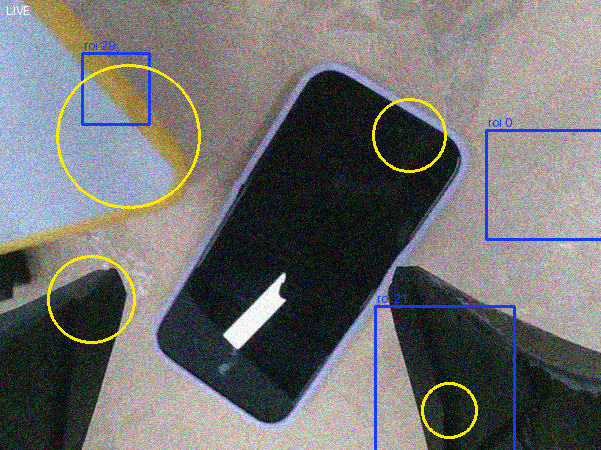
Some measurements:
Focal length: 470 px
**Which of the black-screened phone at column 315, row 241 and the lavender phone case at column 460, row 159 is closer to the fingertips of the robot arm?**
the black-screened phone

